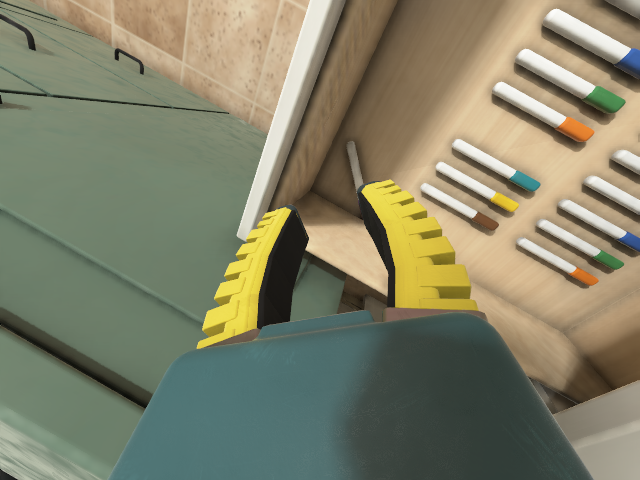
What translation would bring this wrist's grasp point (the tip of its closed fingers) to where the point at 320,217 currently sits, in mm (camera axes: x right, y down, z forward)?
(-6, -20, 196)

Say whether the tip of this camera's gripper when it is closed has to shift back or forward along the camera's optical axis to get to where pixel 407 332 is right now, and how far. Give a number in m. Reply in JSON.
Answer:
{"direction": "back", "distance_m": 0.094}

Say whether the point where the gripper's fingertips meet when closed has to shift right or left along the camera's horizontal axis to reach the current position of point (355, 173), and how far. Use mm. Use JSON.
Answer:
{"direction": "right", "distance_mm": 50}

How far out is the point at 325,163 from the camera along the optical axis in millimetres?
377

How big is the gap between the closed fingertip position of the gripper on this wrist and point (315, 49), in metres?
0.127

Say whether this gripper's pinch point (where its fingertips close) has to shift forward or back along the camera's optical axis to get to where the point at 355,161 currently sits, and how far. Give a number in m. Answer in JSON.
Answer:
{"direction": "forward", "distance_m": 0.212}

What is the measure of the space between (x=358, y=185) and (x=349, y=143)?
0.065 metres

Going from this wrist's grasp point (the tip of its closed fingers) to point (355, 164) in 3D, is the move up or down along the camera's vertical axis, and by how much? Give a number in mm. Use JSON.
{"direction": "up", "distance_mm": 105}

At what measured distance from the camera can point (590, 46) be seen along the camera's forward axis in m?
0.244

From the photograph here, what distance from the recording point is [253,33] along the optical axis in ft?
2.486

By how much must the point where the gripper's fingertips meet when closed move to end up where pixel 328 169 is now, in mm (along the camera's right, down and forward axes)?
(7, -105, 241)

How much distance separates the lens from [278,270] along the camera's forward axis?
0.348ft

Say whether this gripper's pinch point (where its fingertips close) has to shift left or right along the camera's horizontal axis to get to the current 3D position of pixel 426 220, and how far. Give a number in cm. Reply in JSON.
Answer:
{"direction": "right", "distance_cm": 3.4}

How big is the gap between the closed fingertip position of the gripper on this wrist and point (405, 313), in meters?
0.089

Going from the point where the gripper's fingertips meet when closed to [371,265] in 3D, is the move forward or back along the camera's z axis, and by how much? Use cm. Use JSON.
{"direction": "forward", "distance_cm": 15.1}

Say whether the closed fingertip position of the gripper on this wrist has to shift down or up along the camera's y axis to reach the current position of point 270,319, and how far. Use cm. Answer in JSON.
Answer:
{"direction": "down", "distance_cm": 4.2}

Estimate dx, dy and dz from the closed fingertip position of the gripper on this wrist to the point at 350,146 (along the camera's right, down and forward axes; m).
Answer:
(0.040, -0.129, 0.205)

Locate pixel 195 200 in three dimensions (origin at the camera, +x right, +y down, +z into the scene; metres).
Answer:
(-0.173, -0.055, 0.313)
